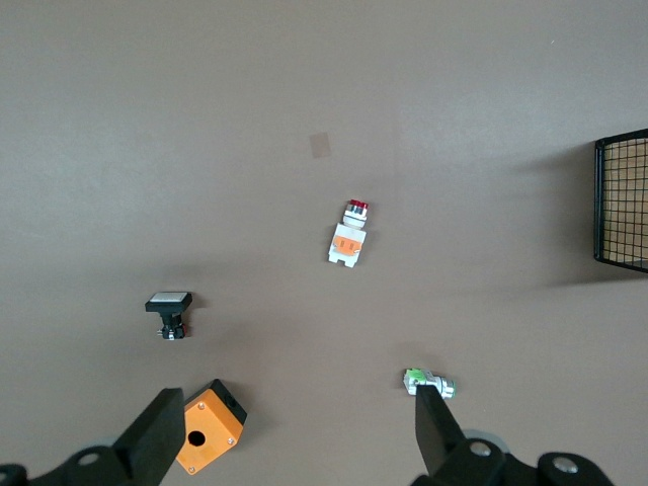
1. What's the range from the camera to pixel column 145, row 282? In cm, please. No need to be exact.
52 centimeters, roughly.
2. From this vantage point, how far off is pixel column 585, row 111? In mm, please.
Pixel column 585, row 111 sits about 487 millimeters away.
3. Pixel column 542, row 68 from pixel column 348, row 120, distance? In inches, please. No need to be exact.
About 10 inches, straight-line.
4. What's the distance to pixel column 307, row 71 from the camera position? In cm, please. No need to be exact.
48 centimeters.
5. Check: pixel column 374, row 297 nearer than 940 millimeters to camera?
yes
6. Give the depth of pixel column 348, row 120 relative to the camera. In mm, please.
Maybe 491 millimeters.
